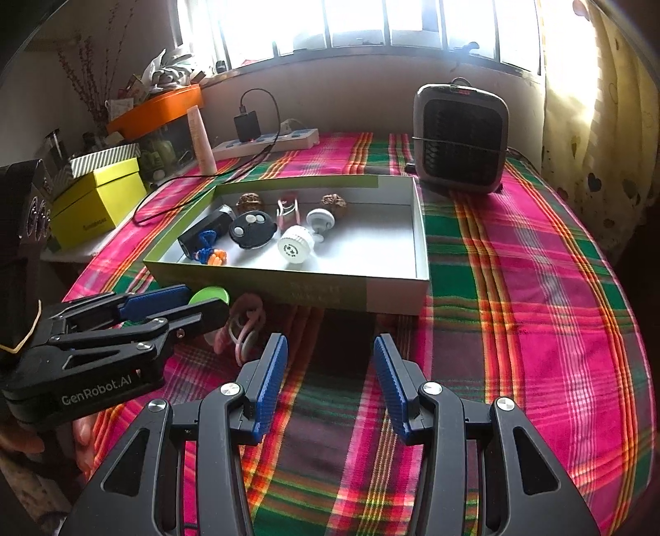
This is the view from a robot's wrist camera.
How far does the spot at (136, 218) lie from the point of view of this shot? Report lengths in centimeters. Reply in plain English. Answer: In camera coordinates, the spot at (136, 218) has a depth of 35.8 cm.
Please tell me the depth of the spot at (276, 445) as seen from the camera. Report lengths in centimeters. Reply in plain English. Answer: From the lens, the spot at (276, 445) is about 11.5 cm away.
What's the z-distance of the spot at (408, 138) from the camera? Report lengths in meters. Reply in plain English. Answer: From where the picture was taken, the spot at (408, 138) is about 0.455 m away.
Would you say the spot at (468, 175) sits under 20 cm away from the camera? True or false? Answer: False
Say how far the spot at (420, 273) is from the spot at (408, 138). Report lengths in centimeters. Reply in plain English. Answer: Taking depth into account, the spot at (420, 273) and the spot at (408, 138) are 41.9 cm apart.
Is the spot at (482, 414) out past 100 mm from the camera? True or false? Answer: False
